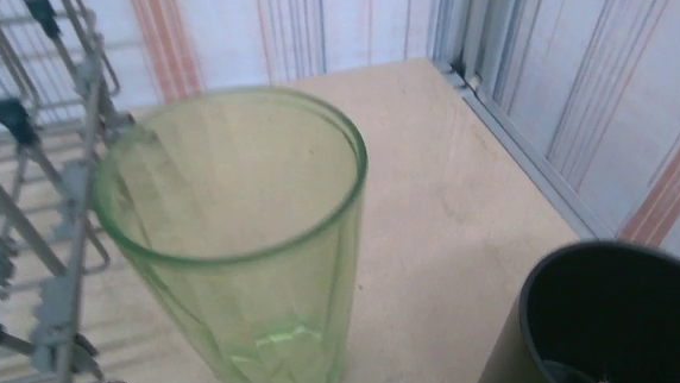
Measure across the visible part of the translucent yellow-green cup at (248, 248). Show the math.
Actual size ≈ 7.7 cm
Endpoints: (166, 310), (366, 160)
Size in pixels = √((366 − 166)² + (310 − 160)²) = 250 px
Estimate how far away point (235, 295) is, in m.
0.130
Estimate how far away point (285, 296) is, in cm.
13.7
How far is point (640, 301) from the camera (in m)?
0.184
